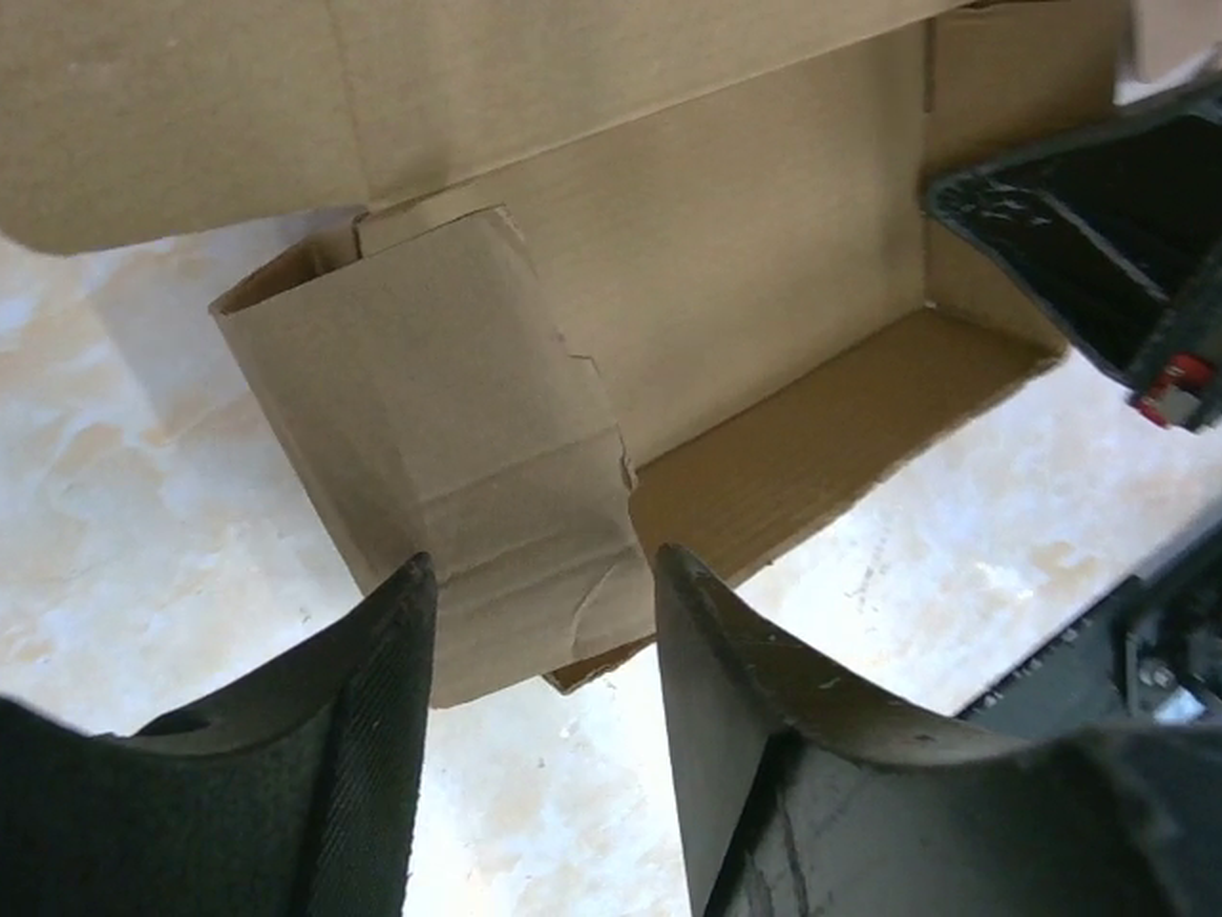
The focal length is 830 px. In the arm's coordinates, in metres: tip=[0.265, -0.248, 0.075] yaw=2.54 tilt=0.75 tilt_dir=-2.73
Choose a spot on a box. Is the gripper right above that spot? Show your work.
Box: pixel (640, 329)
Going straight down, the gripper lands at: (550, 565)
Offset right in the image ≈ 0.055 m
Offset up in the image ≈ 0.035 m
Image right, in the arm's axes = (cos(yaw), sin(yaw)) = (cos(2.54), sin(2.54)) = (-0.824, 0.566)
Image up, in the arm's axes = (-sin(yaw), cos(yaw)) = (-0.566, -0.824)
Move = offset right × image right + offset up × image up = 0.055 × (-0.824, 0.566) + 0.035 × (-0.566, -0.824) = (-0.065, 0.002) m
Target = tip + move = (0.265, -0.248) + (-0.065, 0.002) = (0.200, -0.246) m
Length of the move = √((-0.065)² + 0.002²) = 0.065 m
Lined up (within 0.02 m)? 0.065 ≥ 0.02, so no
